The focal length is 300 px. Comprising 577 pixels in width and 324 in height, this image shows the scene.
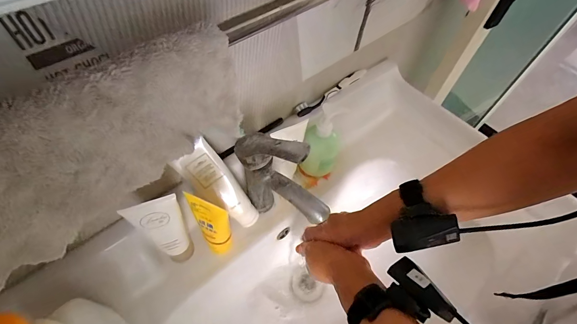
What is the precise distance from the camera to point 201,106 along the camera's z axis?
0.816 feet

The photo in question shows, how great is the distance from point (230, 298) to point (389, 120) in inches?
18.10

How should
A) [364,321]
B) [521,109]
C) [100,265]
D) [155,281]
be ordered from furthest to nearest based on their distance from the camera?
[521,109], [155,281], [100,265], [364,321]

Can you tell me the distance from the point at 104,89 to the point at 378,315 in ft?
1.00

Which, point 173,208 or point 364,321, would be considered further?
point 173,208

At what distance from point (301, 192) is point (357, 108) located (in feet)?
0.92

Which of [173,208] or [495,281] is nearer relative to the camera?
[173,208]

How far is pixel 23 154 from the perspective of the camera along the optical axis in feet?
0.57

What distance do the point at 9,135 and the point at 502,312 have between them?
576mm

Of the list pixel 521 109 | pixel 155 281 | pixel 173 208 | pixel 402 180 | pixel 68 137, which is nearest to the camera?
pixel 68 137

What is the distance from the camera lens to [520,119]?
7.260ft

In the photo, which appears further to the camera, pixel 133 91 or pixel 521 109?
pixel 521 109

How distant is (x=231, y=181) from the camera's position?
44.2cm

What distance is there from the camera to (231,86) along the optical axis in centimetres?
24.4

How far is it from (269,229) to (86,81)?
36.7cm

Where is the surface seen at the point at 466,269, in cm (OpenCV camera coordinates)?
(29.4, 17.8, 50.2)

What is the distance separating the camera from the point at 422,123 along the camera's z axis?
2.074ft

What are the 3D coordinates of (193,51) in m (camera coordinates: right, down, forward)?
(-0.066, -0.077, 0.211)

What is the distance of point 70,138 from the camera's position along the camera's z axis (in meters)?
0.18

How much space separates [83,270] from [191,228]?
0.14m

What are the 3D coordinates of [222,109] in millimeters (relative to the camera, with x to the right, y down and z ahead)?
(-56, -45, 258)

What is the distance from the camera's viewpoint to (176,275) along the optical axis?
0.46 m

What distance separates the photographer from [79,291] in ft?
1.23
